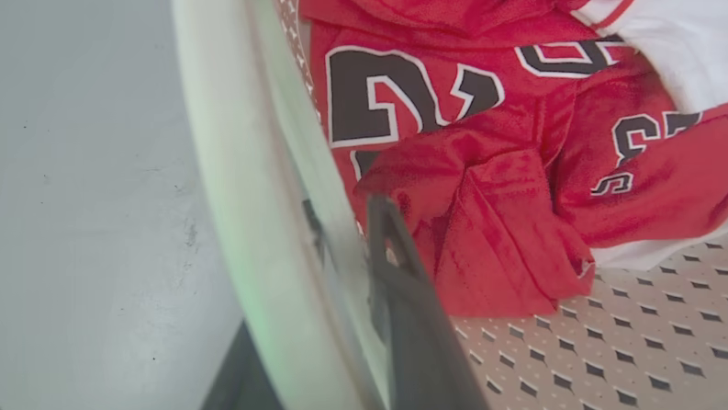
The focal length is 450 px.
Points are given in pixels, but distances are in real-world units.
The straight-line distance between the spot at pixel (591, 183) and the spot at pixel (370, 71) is 12 centimeters.
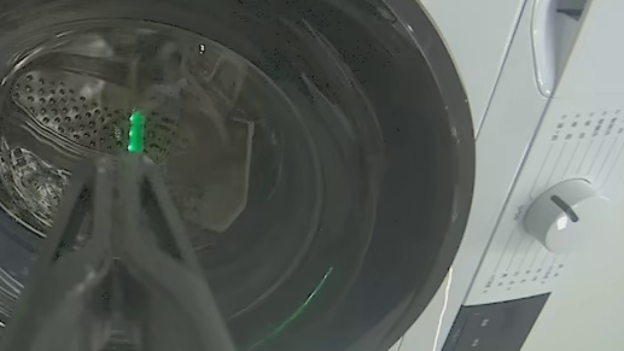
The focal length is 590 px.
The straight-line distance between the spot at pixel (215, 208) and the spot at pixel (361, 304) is 13 centimeters.
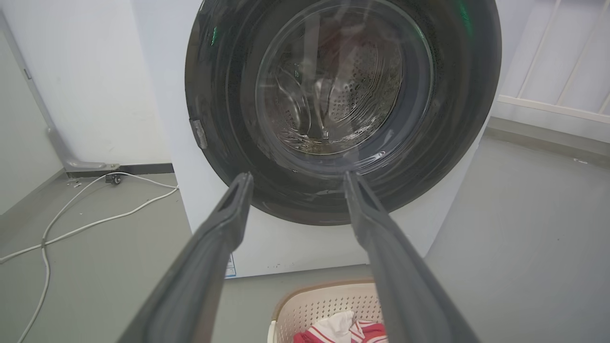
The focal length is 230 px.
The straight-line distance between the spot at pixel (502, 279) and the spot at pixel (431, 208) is 31 centimeters.
